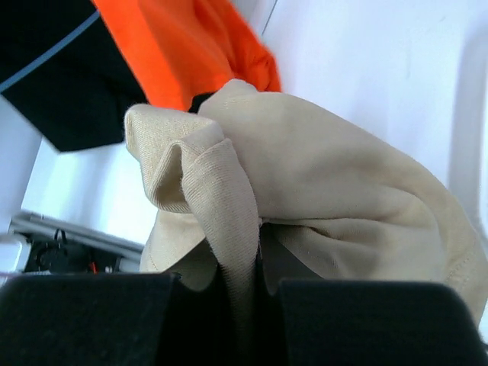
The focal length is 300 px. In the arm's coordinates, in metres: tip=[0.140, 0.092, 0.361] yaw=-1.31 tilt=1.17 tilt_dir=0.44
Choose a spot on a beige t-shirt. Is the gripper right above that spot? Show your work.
Beige t-shirt: at (327, 175)
Spot straight below the gripper: (245, 218)
Error right in the image ≈ 0.040 m
Error up in the image ≈ 0.019 m
Image right, in the arm's axes = (cos(yaw), sin(yaw)) = (cos(-1.31), sin(-1.31)) = (0.258, -0.966)
Image up, in the arm's axes = (-sin(yaw), cos(yaw)) = (0.966, 0.258)
Move = error right × image right + error up × image up = 0.040 × (0.258, -0.966) + 0.019 × (0.966, 0.258) = (0.029, -0.034) m
Target = tip + move = (0.140, 0.092) + (0.029, -0.034) = (0.169, 0.058) m
Length of the move = √(0.029² + (-0.034)²) = 0.045 m
Lined up (within 0.02 m)? 0.045 ≥ 0.02, so no
